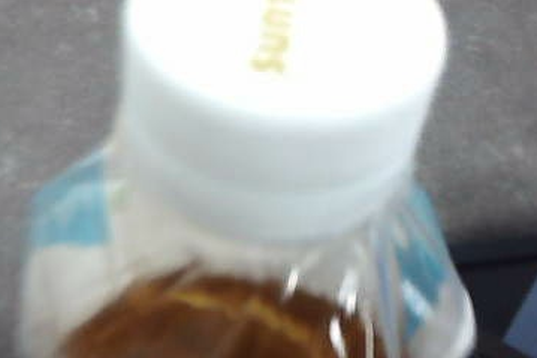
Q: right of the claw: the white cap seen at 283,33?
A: yep
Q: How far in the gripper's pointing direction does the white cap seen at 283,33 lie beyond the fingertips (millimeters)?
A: 27 mm from the fingertips.
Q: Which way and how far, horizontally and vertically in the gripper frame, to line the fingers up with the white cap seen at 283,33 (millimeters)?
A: It's 20 mm right and 49 mm up.
